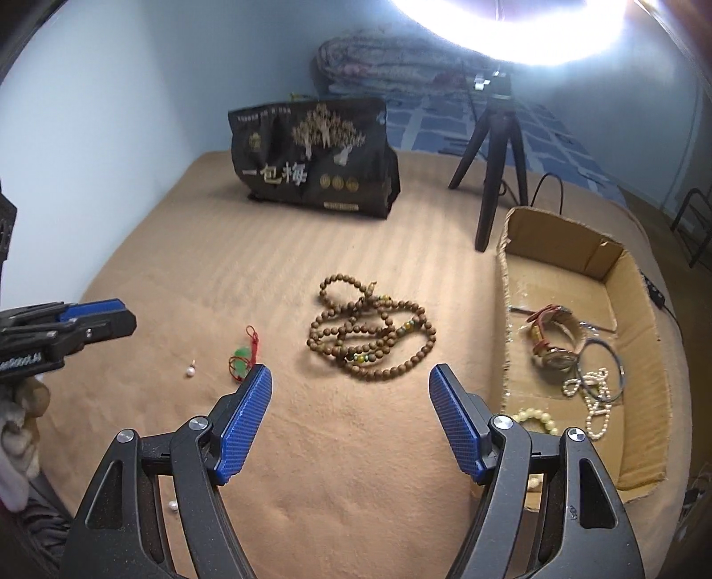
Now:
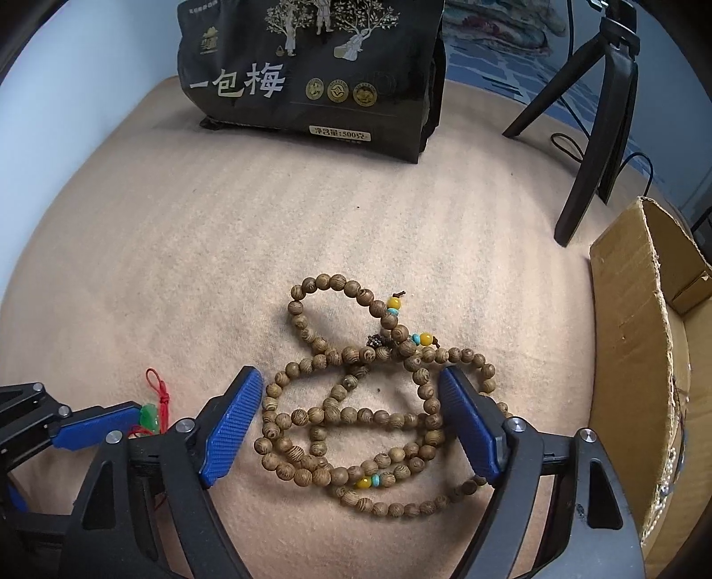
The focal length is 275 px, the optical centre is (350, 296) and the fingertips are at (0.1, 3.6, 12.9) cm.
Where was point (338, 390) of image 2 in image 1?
[347, 323]
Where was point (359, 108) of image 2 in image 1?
[350, 192]
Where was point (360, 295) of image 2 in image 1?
[355, 283]
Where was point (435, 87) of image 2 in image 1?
[391, 172]
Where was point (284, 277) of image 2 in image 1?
[319, 280]
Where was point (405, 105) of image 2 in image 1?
[374, 189]
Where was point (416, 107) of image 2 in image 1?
[380, 189]
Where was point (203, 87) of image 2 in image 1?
[253, 174]
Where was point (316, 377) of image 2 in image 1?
[335, 319]
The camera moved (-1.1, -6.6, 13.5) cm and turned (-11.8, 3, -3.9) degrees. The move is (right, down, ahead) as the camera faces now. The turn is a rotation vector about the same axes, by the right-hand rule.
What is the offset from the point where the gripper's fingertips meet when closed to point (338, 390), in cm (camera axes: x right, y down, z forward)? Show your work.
Same point in image 1: (347, 323)
Lens distortion: small
Corrected for the turn = (347, 323) rotated by (11.8, -3, 3.9) degrees = (333, 265)
Parallax in y = 265 - 390 = -125 px
Pixels from centre = 265 - 296 = -31 px
Depth = (focal length * move down - pixels from centre * move ahead) / parallax = (275 * (-6.6) - (-31) * 13.5) / (-125) = (-1815 - (-418.5)) / (-125) = -1396.5 / (-125) = 11.2 cm
Right of the camera: about -0.5 cm
Down from the camera: about 4.0 cm
Offset = (right, down, depth) - fingertips = (-0.5, 4.0, 11.2) - (0.1, 3.6, 12.9) = (-0.6, 0.4, -1.7) cm
Would the fingertips close on that exact spot? yes
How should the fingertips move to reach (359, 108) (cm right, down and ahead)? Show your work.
Same point in image 1: (350, 192)
Lens distortion: too large to triangulate
Estimated depth: about 14.6 cm
Right of the camera: about 0.6 cm
Down from the camera: about -12.1 cm
Offset = (right, down, depth) - fingertips = (0.6, -12.1, 14.6) - (0.1, 3.6, 12.9) = (0.5, -15.7, 1.7) cm
Would the fingertips close on that exact spot? no
